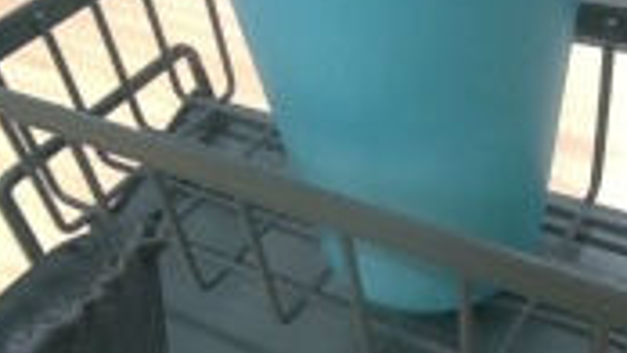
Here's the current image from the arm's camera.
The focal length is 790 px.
Question: Can you tell how far the point at (369, 99) is from the camera (cm)? Format: JSON
Answer: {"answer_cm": 14.6}

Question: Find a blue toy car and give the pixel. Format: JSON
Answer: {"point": null}

Question: depth check: the point at (272, 77) vs the point at (459, 16), which is farther
Format: JSON
Answer: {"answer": "point at (272, 77)"}

Question: Give me the range from the camera to the cup at (412, 30). Report lengths in cm. Format: JSON
Answer: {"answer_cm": 13.4}

